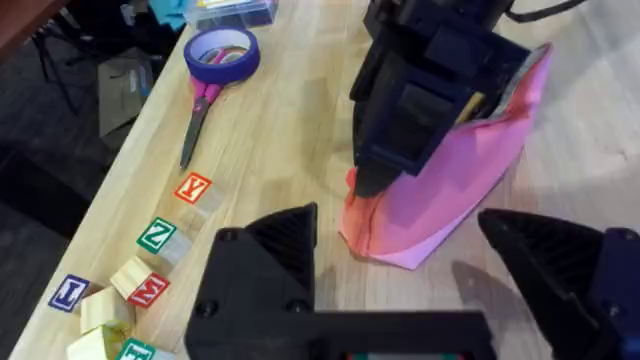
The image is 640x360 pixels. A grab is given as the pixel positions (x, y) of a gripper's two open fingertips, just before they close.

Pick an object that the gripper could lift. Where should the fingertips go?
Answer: [[203, 233], [204, 171]]

